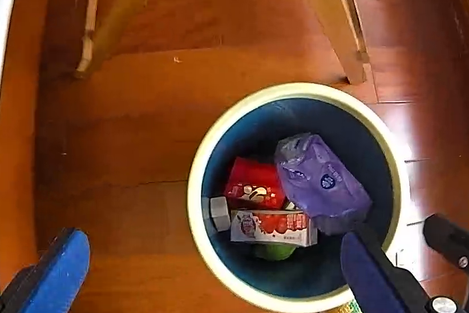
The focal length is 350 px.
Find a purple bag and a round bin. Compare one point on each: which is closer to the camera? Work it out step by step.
Purple bag: at (318, 183), depth ~ 44.6 cm
Round bin: at (302, 284), depth ~ 37.6 cm
Compare the depths: 37.6 < 44.6
Answer: round bin
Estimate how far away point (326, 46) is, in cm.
61.0
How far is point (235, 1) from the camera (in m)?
0.618
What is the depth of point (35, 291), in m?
0.077
